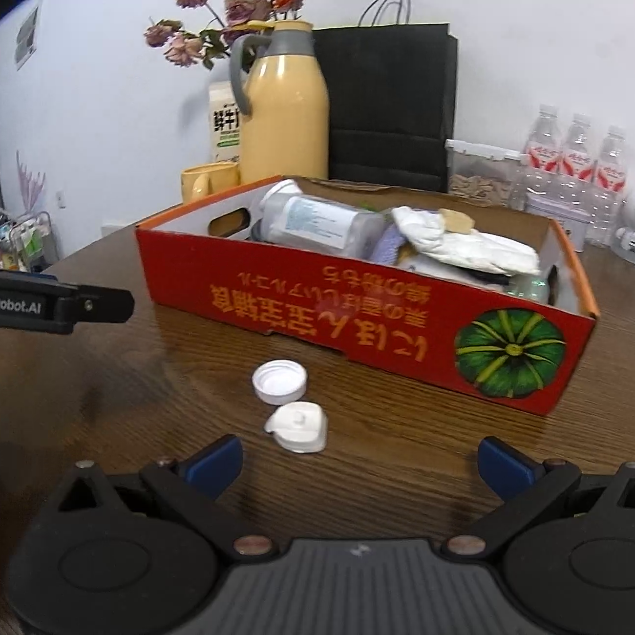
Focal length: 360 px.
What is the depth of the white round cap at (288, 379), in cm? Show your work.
True size ≈ 3.1 cm
Edge pixels: (254, 390), (307, 373)
Size in the image = √((307 − 254)² + (390 − 373)²) = 56 px
Distance = focal length × true size / size in the image = 360 × 3.1 / 56 = 19.9 cm
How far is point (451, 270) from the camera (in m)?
0.221
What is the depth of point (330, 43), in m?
0.448
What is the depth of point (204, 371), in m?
0.214
